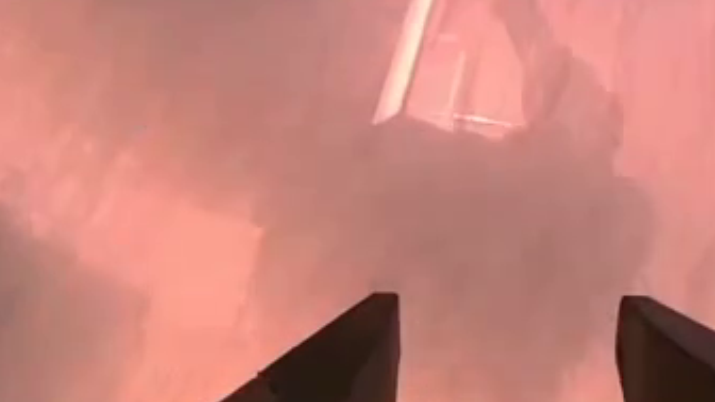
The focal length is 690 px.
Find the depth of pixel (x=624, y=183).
9.2 inches

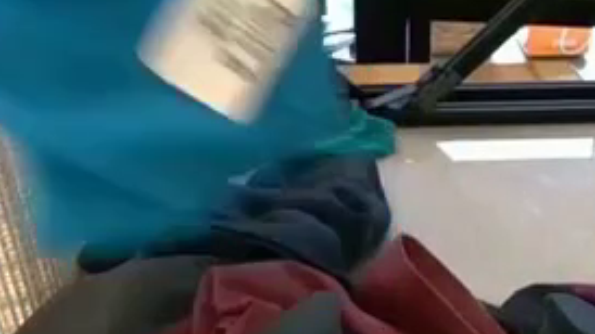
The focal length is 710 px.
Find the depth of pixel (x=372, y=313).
13.0 inches

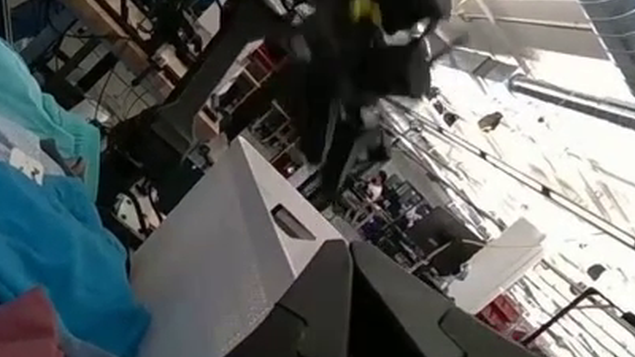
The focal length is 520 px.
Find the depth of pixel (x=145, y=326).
17.1 inches

